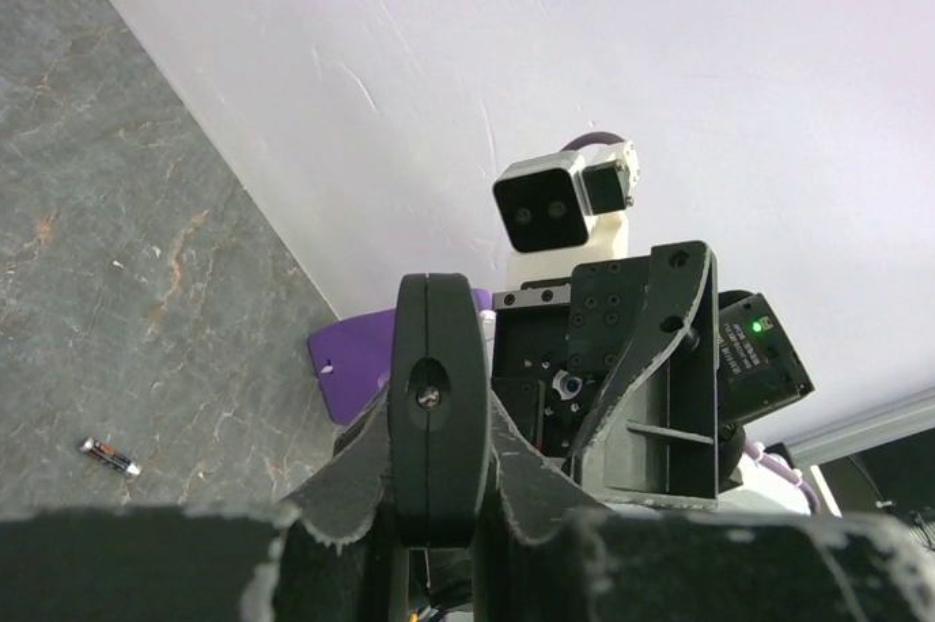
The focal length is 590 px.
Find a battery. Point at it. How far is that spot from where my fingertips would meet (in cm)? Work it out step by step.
Where the fingertips would meet: at (441, 403), depth ≈ 14.9 cm
Battery: at (95, 448), depth ≈ 39.1 cm
Forward = object depth - fingertip depth = 39.1 - 14.9 = 24.2 cm
Right of the fingertips ≈ -23.7 cm
Down from the fingertips ≈ 6.3 cm
Distance = √(forward² + right² + down²) = √(24.2² + (-23.7)² + 6.3²) = 34.5 cm
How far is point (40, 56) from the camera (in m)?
0.51
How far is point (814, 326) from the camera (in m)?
0.69
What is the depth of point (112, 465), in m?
0.40
